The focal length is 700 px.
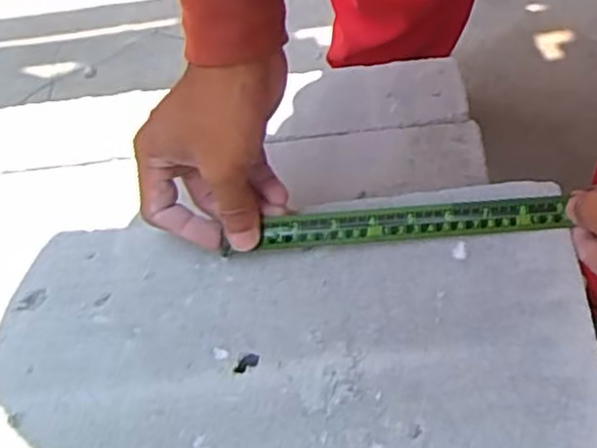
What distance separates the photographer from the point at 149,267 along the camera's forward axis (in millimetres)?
493

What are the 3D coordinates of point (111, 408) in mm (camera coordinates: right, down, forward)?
(-106, 107, 448)

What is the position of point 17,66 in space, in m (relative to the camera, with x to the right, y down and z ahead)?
(-0.464, -0.270, 1.267)

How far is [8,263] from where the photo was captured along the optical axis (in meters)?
0.761

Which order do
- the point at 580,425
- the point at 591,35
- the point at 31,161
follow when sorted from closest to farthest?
the point at 580,425 < the point at 31,161 < the point at 591,35

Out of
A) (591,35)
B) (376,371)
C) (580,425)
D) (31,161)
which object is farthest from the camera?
(591,35)

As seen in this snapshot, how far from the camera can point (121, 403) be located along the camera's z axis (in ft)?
1.469

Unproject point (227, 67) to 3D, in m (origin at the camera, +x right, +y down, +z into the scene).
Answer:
(-0.039, -0.091, 0.411)

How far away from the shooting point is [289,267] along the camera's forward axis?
0.473 meters

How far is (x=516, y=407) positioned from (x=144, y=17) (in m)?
1.058

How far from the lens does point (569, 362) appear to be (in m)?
0.401

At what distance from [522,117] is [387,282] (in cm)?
68.1

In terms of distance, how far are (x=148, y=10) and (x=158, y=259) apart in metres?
0.886

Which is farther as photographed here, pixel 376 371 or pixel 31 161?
pixel 31 161

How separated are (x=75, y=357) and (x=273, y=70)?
21.5cm

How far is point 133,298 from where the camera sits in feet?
1.581

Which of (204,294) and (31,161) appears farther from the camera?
(31,161)

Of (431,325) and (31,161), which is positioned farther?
(31,161)

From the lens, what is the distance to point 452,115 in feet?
1.949

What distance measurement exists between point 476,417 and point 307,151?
0.923 ft

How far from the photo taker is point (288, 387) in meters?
0.433

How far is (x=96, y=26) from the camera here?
128.7 centimetres

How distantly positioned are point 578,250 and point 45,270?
1.156 ft
